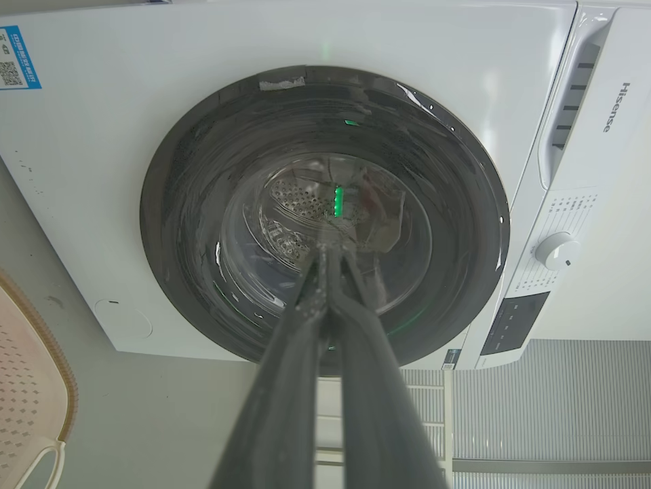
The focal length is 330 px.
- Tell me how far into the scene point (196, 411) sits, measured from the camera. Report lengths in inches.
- About 45.8 in.
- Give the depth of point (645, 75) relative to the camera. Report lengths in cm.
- About 35.1 cm.
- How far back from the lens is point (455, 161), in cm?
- About 37.4 cm.
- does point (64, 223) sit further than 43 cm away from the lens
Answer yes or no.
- Yes.
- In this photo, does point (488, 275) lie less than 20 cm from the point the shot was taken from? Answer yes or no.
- No.
